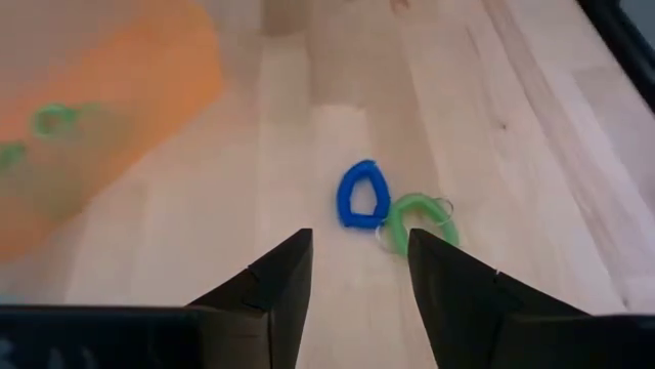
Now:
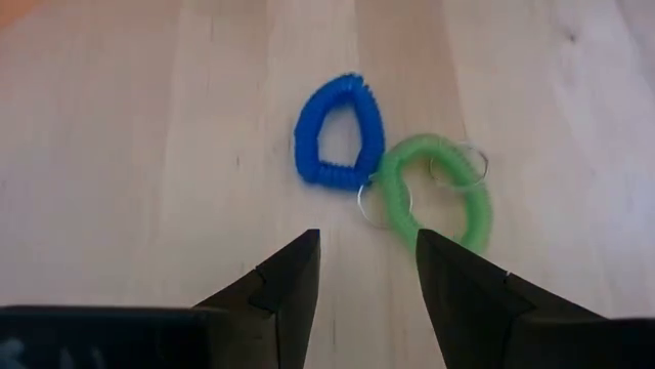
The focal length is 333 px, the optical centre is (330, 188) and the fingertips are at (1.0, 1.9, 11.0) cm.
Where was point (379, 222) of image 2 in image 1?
[391, 248]
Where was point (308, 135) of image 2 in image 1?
[343, 198]
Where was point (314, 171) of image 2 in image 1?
[348, 219]
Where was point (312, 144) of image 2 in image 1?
[346, 203]
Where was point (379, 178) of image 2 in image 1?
[389, 221]
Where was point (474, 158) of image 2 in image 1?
[445, 205]
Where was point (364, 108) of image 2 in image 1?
[376, 179]
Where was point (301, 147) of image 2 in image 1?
[340, 205]
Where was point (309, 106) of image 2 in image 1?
[343, 181]
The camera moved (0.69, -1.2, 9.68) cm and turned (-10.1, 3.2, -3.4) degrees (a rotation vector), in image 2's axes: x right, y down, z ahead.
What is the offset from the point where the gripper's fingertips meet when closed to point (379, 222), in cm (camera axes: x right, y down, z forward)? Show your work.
Same point in image 1: (391, 248)
Lens distortion: small
Corrected for the turn = (391, 248) rotated by (10.1, -3.2, 3.4) degrees = (369, 191)
Parallax in y = 191 - 222 = -31 px
Pixels from centre = 191 - 188 = 3 px
Depth = (focal length × move down - pixels from centre × move ahead) / parallax = (333 × (-1.2) - 3 × 9.68) / (-31) = (-399.6 - 29.04) / (-31) = -428.64 / (-31) = 13.8 cm
Right of the camera = (x - centre x) × depth / focal length = (379 - 330) × 13.8 / 333 = 2.0 cm
Down from the camera = (y - centre y) × depth / focal length = (222 - 188) × 13.8 / 333 = 1.4 cm
From the fingertips = (right, down, depth) - fingertips = (2.0, 1.4, 13.8) - (1.0, 1.9, 11.0) = (1.0, -0.5, 2.8) cm
Between the fingers? no
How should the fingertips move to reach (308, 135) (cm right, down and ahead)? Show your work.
Same point in image 1: (343, 198)
Lens distortion: small
Corrected for the turn = (343, 198) rotated by (10.1, -3.2, 3.4) degrees = (326, 139)
Parallax in x = 326 - 308 = 18 px
Pixels from centre = 326 - 330 = -4 px
Depth = (focal length × move right - pixels from centre × move ahead) / parallax = (333 × 0.69 - (-4) × 9.68) / 18 = (229.77 - (-38.72)) / 18 = 268.49 / 18 = 14.9 cm
Right of the camera = (x - centre x) × depth / focal length = (308 - 330) × 14.9 / 333 = -1.0 cm
Down from the camera = (y - centre y) × depth / focal length = (135 - 188) × 14.9 / 333 = -2.4 cm
From the fingertips = (right, down, depth) - fingertips = (-1.0, -2.4, 14.9) - (1.0, 1.9, 11.0) = (-2.0, -4.3, 3.9) cm
Between the fingers? no
